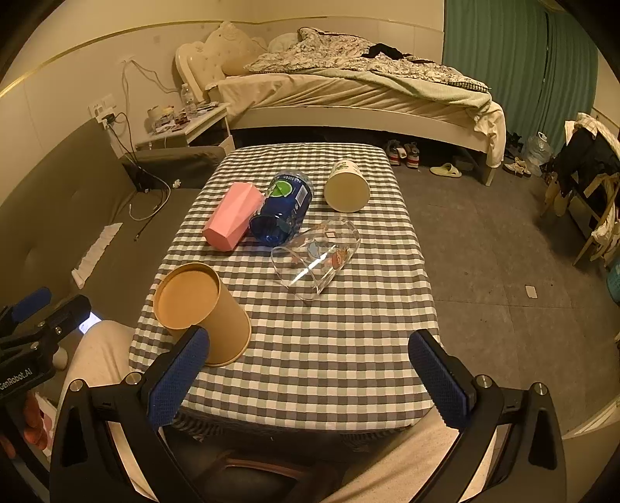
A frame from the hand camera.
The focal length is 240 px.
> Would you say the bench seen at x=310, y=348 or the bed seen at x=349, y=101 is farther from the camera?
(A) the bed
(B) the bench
A
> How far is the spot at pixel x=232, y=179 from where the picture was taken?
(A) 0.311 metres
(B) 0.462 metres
B
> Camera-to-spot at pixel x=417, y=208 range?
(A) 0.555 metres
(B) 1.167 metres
B
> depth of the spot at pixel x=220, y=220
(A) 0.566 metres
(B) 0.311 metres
B
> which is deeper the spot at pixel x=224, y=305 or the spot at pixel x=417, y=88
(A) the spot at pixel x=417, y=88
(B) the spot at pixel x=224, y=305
A
